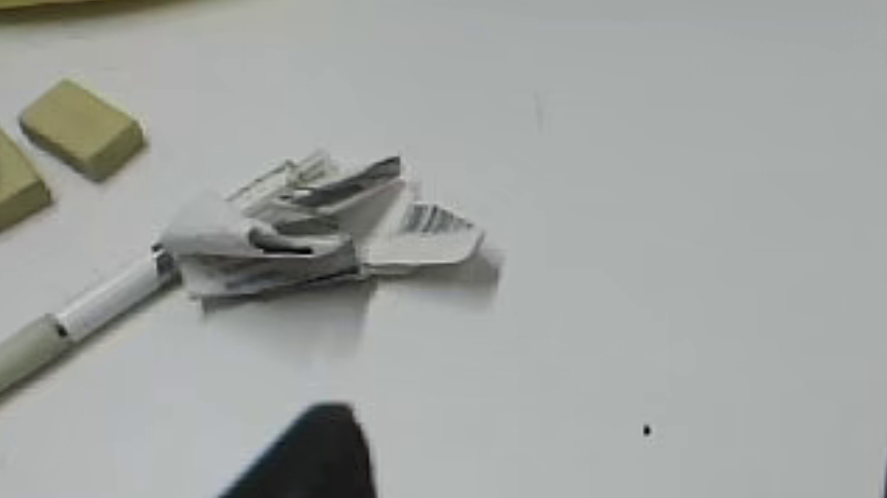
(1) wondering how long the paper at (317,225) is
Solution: Around 77 mm.
